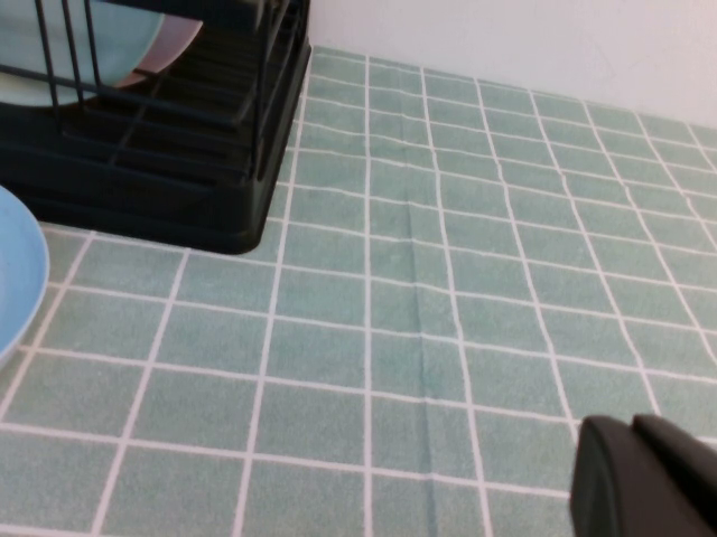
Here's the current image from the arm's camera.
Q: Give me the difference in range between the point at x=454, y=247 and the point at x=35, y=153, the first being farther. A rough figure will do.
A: The point at x=454, y=247 is farther from the camera than the point at x=35, y=153 by 3 inches.
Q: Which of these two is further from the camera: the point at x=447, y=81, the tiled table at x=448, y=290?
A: Of the point at x=447, y=81 and the tiled table at x=448, y=290, the one farther from the camera is the point at x=447, y=81.
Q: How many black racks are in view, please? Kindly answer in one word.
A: One
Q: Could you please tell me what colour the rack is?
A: The rack is black.
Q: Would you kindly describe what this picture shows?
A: A green checked surface with pale grid lines holds a black rack with dishes in it at the upper left, with part of a light blue dish at the left edge and a dark gripper part at the lower right.
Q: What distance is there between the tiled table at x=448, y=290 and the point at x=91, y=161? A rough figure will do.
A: Measured point to point, the tiled table at x=448, y=290 and the point at x=91, y=161 are 8 inches apart.
